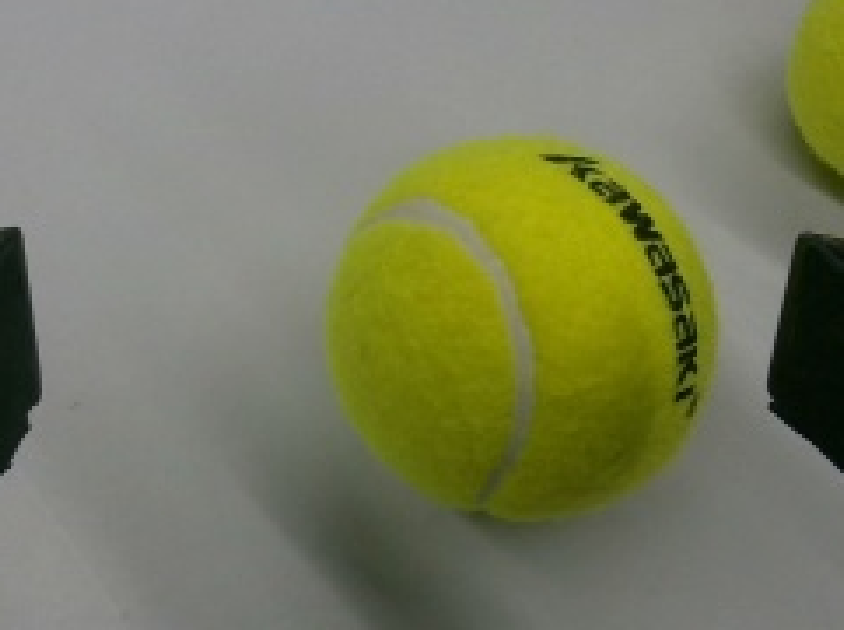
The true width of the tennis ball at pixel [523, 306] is 59 mm.
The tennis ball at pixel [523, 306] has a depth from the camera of 107 mm.
